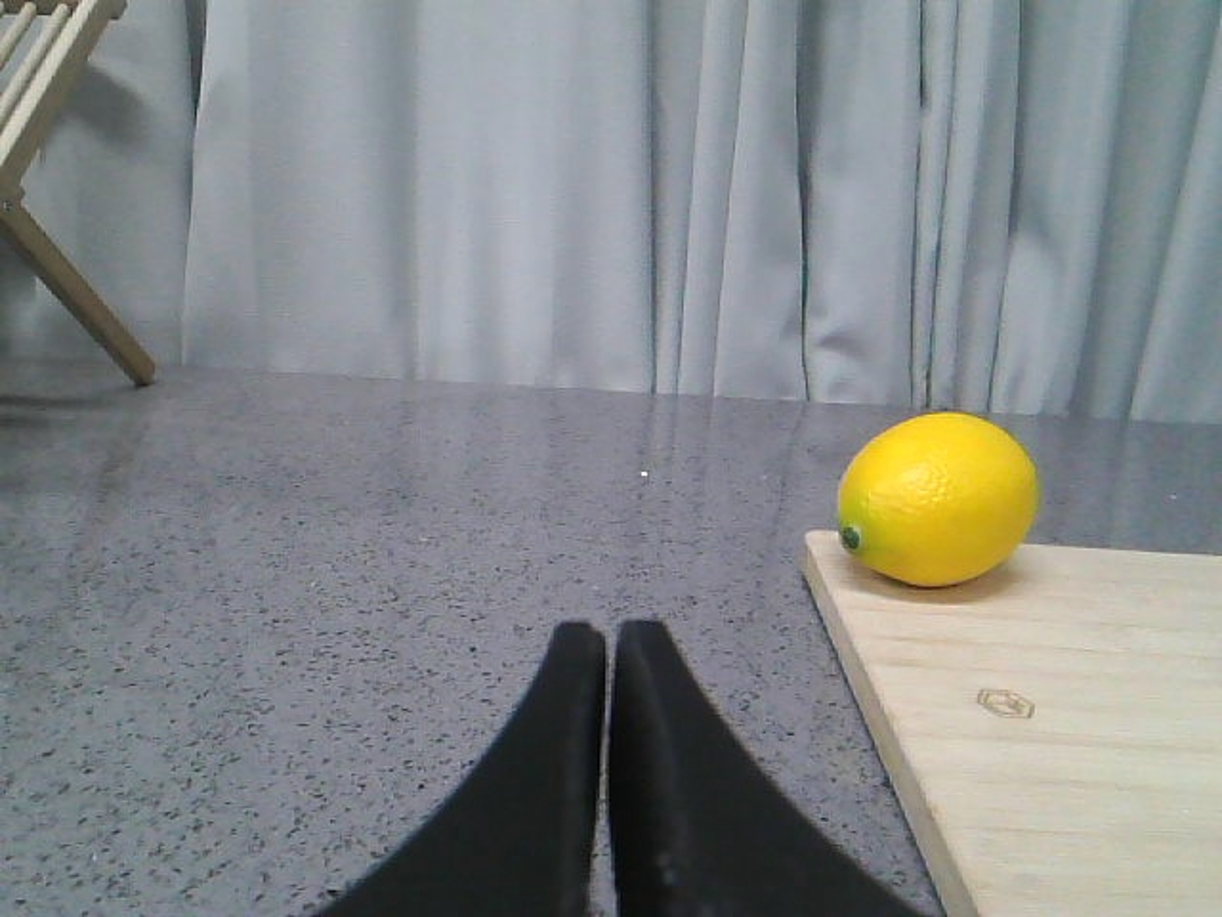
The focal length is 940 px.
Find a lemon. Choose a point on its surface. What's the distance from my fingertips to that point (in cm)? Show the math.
Where the fingertips would meet: at (608, 687), depth: about 11.6 cm
Lemon: at (940, 495), depth: about 35.0 cm
Ahead = object depth - fingertip depth = 35.0 - 11.6 = 23.4 cm
Right of the fingertips: about 12.2 cm
Down from the fingertips: about -0.5 cm
Straight-line distance = sqrt(ahead^2 + right^2 + down^2) = sqrt(23.4^2 + 12.2^2 + (-0.5)^2) = 26.4 cm
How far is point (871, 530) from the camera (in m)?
0.356
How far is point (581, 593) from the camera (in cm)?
39.7
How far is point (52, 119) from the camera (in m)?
0.562
